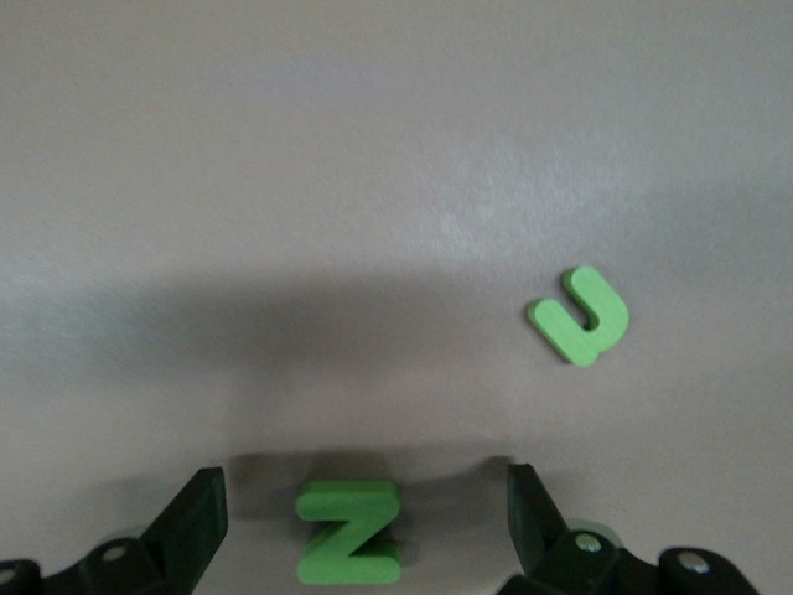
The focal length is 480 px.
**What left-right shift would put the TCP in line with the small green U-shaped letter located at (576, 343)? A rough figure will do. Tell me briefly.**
It's 6 cm right.

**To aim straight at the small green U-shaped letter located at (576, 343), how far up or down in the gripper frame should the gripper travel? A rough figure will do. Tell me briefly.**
Shift 5 cm up to line up.

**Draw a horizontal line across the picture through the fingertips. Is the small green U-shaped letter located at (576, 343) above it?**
Yes.

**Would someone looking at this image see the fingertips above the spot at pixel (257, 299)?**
No.

